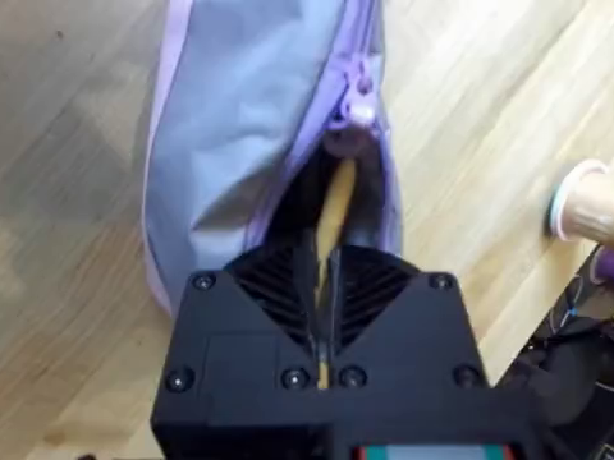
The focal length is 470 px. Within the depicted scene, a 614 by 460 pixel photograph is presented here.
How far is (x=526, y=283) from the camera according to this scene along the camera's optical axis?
46.7cm

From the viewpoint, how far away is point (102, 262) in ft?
0.763

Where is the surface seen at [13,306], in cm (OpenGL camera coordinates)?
(-13.4, -3.5, -21.8)

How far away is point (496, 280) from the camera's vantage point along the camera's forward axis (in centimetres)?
43.7

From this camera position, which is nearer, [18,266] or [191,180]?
[191,180]

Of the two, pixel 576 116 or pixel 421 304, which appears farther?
pixel 576 116

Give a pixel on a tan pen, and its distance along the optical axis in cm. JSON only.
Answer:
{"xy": [337, 210], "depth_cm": 18.5}

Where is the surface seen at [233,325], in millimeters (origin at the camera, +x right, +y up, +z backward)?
(-21, -28, -137)

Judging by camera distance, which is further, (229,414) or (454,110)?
(454,110)

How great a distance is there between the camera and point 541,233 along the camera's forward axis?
44.8 cm

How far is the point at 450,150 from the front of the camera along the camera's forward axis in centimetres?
33.6

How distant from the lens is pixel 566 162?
1.388 ft

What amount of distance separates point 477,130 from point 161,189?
9.70 inches

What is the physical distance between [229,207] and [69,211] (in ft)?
0.281

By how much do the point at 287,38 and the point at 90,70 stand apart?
0.287 feet

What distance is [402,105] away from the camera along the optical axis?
29.7 centimetres

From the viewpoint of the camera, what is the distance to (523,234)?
1.416ft

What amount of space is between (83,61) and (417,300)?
0.166 metres
